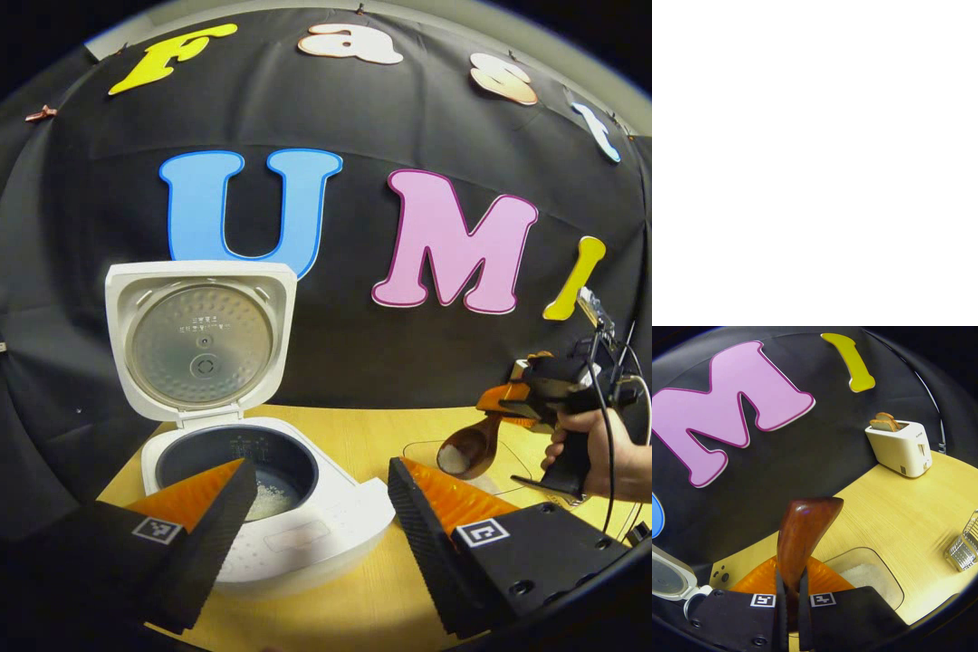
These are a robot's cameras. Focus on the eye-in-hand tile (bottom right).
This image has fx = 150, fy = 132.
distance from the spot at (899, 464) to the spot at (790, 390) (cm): 39
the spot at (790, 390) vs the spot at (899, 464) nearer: spot at (790, 390)
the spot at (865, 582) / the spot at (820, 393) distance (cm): 50
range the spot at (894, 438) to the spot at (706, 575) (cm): 97
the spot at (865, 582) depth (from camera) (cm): 23
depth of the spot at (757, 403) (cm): 24
